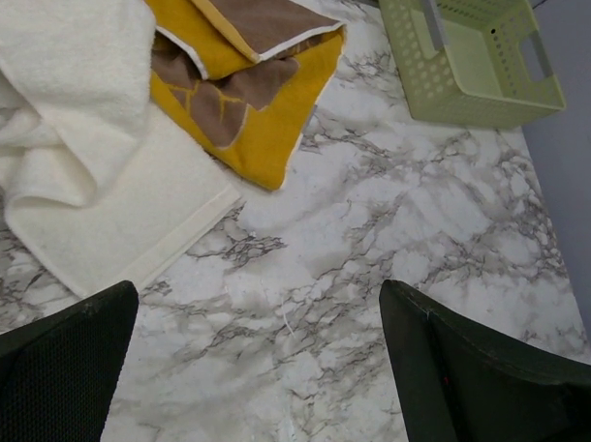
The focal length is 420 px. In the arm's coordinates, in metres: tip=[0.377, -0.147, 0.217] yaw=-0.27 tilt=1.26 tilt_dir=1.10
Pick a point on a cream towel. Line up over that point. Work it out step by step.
Cream towel: pixel (118, 191)
Where the gripper would land: (124, 338)
Gap right in the picture ≈ -0.018 m
Gap up in the picture ≈ 0.111 m
Picture right, in the arm's axes = (cos(yaw), sin(yaw)) = (cos(-0.27), sin(-0.27)) = (0.964, -0.267)
Picture up, in the arm's axes = (-sin(yaw), cos(yaw)) = (0.267, 0.964)
Move = gap right × picture right + gap up × picture up = -0.018 × (0.964, -0.267) + 0.111 × (0.267, 0.964) = (0.012, 0.112) m
Target = tip + move = (0.377, -0.147) + (0.012, 0.112) = (0.389, -0.035) m
Length of the move = √(0.012² + 0.112²) = 0.113 m
Lined up to begin with (within 0.02 m)? 0.113 ≥ 0.02, so no
